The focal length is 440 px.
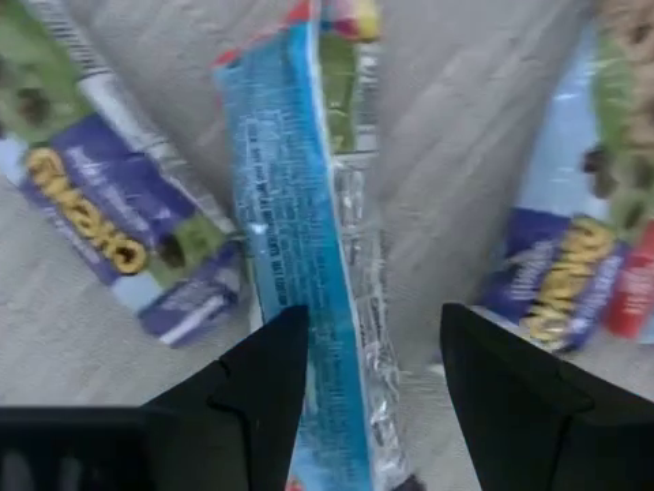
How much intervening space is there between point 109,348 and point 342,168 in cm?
8.1

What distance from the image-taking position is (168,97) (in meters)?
0.116

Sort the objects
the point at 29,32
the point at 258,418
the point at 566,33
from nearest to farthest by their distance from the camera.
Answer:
the point at 258,418 → the point at 29,32 → the point at 566,33

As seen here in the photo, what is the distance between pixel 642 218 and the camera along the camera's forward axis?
0.391ft

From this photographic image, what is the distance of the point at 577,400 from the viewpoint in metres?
0.060

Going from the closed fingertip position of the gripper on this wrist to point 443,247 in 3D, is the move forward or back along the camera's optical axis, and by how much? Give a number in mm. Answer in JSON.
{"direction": "forward", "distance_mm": 20}

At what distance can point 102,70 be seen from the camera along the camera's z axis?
0.345 ft

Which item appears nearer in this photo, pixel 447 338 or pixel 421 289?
pixel 447 338

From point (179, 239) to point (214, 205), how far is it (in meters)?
0.012

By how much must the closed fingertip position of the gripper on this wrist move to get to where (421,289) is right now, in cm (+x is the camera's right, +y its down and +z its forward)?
(1.5, -0.7, 2.0)

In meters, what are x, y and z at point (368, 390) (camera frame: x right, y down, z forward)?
(0.011, 0.037, 0.111)

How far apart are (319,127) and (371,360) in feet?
0.191

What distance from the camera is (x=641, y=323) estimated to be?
12.4cm

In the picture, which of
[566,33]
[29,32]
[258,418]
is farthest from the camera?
[566,33]

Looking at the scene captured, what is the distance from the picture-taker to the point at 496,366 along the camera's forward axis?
0.074 meters

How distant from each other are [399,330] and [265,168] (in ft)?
0.204

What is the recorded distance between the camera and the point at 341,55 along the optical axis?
10.2 cm

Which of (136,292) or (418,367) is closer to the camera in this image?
(136,292)

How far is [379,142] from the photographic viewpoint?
12.4 cm

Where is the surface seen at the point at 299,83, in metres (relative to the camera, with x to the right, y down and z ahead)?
(-0.006, -0.036, 0.099)

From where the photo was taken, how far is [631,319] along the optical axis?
0.408ft

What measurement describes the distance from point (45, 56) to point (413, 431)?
13.7cm

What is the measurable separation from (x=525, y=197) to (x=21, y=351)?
143mm

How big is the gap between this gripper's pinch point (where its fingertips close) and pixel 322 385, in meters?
0.020

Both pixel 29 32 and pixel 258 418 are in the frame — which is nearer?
pixel 258 418

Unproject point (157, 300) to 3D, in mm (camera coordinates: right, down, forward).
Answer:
(-40, 13, 105)

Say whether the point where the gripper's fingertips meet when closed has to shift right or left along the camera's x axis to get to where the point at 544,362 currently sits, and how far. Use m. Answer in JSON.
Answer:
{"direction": "right", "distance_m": 0.024}
